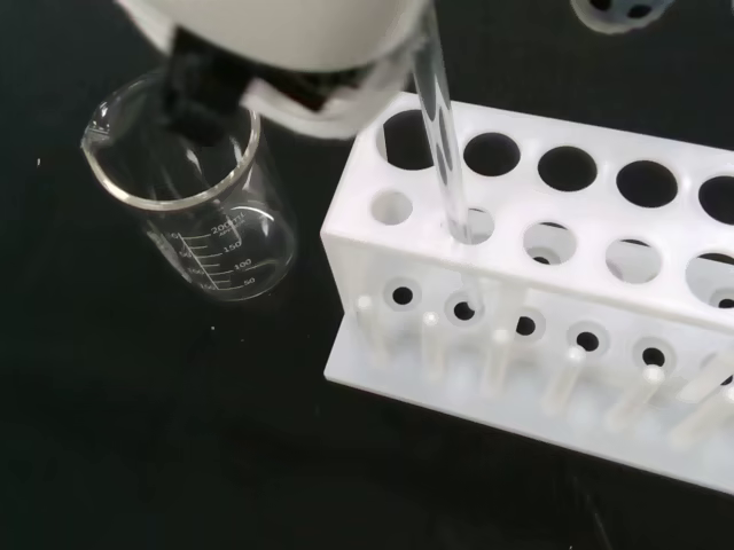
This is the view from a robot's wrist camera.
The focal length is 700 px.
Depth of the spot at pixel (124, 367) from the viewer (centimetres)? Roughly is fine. approximately 34 centimetres
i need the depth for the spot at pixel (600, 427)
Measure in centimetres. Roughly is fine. approximately 30 centimetres
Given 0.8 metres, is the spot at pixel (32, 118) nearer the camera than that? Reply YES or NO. YES
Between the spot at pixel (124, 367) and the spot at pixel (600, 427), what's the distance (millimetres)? approximately 221 millimetres
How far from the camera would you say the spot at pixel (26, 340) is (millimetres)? approximately 351 millimetres
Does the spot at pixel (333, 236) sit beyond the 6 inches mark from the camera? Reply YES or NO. YES
